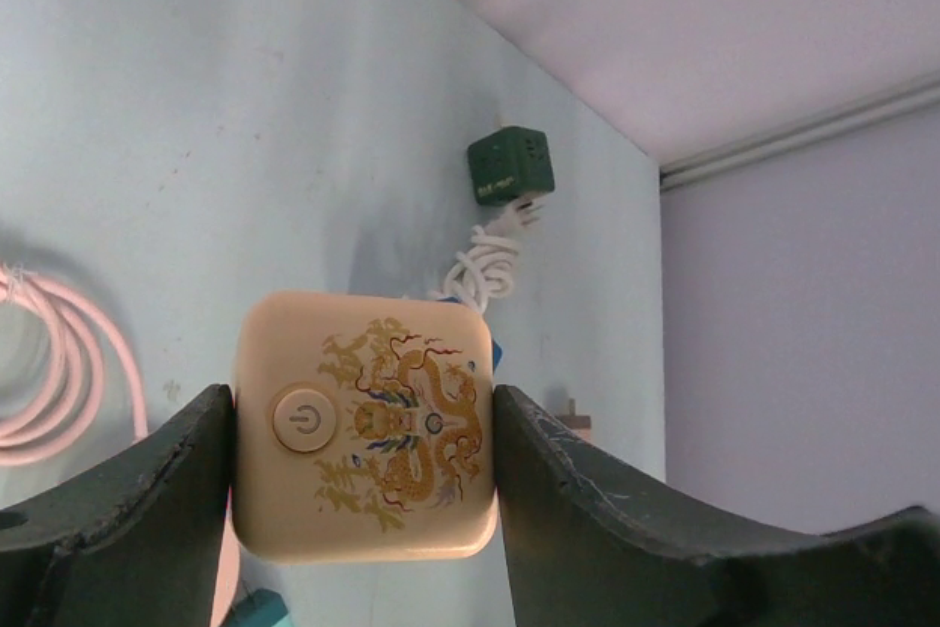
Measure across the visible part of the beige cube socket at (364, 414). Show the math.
Real span ~ 5.4 cm
Edge pixels: (364, 297), (364, 559)
Apparent span = 559 - 297 = 262 px
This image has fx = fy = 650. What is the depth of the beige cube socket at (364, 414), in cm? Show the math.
Depth = focal length * real span / apparent span = 650 * 5.4 / 262 = 13.4 cm
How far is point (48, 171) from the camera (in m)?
0.360
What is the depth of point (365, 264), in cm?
50.2
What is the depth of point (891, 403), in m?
0.658
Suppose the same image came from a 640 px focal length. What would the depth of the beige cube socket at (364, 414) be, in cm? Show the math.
Depth = focal length * real span / apparent span = 640 * 5.4 / 262 = 13.2 cm
